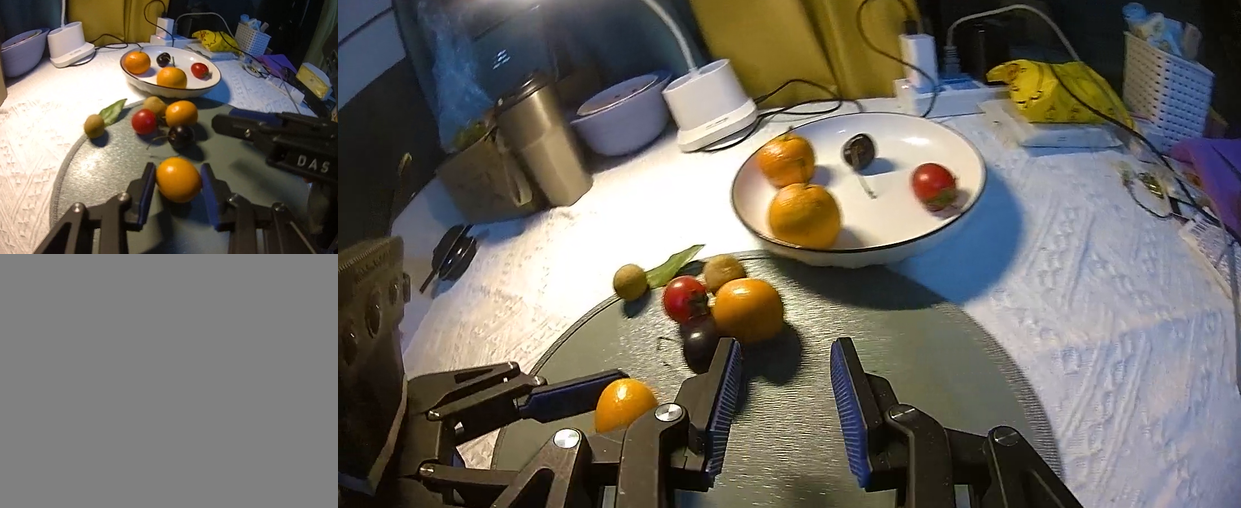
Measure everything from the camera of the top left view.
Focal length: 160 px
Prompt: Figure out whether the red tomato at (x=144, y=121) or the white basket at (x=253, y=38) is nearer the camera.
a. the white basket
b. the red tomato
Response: b.

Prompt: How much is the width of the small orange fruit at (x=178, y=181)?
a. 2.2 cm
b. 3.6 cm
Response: b.

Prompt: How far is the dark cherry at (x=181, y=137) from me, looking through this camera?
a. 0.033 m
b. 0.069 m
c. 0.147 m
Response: c.

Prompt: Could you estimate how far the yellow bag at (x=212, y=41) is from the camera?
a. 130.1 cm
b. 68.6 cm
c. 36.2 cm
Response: c.

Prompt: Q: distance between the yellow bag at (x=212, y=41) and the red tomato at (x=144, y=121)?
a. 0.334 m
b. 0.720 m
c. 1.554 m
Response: a.

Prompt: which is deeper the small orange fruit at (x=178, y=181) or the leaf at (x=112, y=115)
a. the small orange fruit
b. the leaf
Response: b.

